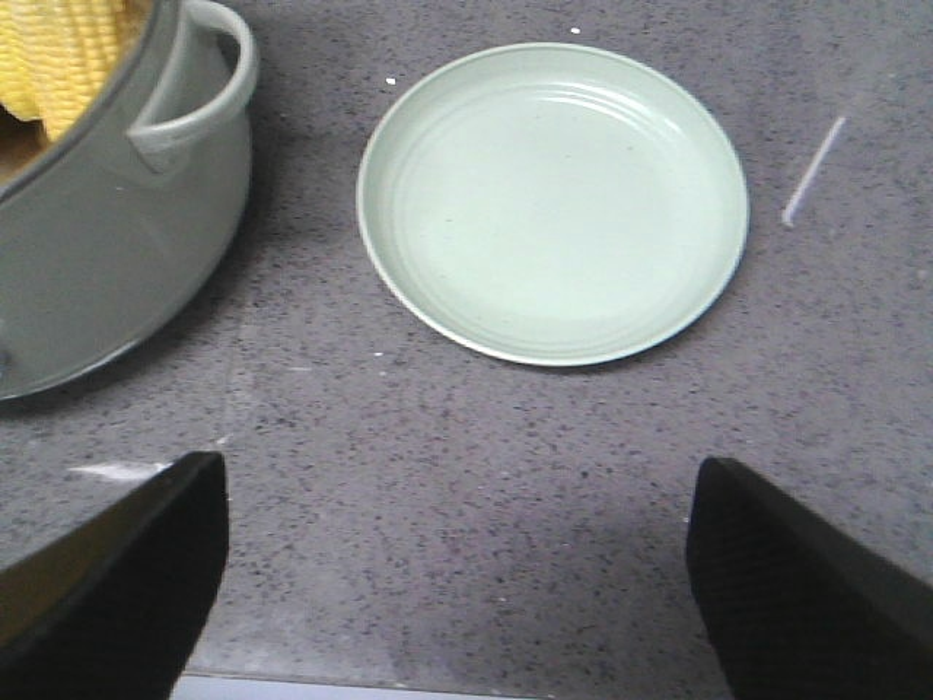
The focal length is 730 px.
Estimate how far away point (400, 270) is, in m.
0.362
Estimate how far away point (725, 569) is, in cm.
10.9
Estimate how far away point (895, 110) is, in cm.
42.6
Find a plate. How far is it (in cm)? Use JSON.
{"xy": [551, 200], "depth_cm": 39.1}
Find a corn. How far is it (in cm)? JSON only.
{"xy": [63, 47], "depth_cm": 29.1}
